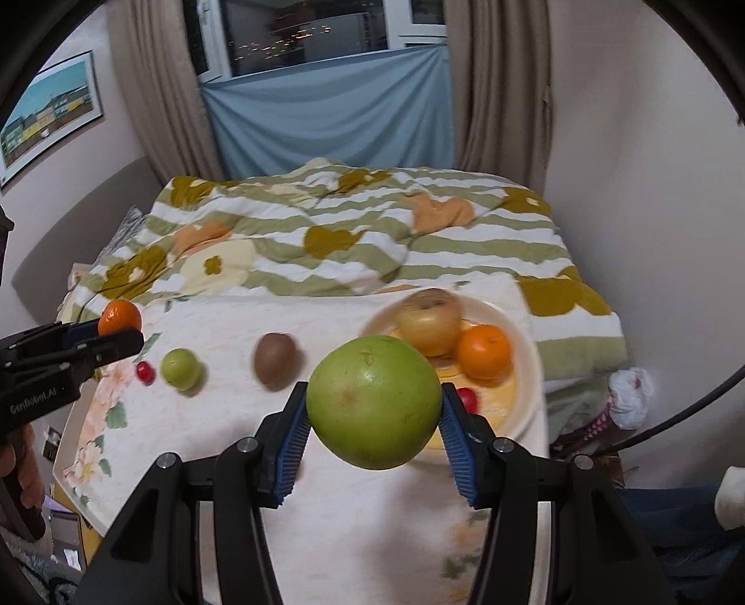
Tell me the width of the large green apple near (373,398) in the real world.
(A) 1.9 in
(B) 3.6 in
A

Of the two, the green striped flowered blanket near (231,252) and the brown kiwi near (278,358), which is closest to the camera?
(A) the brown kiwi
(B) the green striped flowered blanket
A

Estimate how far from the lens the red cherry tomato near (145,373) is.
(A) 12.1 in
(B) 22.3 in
A

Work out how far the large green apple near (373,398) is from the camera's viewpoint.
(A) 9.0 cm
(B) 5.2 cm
A

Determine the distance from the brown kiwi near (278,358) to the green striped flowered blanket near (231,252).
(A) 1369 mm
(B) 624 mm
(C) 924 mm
B

